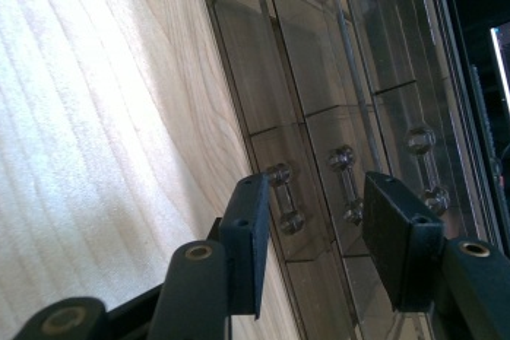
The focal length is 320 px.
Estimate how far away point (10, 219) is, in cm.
8.4
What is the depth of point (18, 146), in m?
0.089
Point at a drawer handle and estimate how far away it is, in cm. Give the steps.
Position in the image: (279, 171)
Edges: (278, 164), (294, 232)
Apparent size = √((294 − 278)² + (232 − 164)²) = 70 px
Physical size ≈ 3.5 cm
Distance from the camera = focal length × physical size / apparent size = 320 × 3.5 / 70 = 16.0 cm
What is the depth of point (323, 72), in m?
0.142
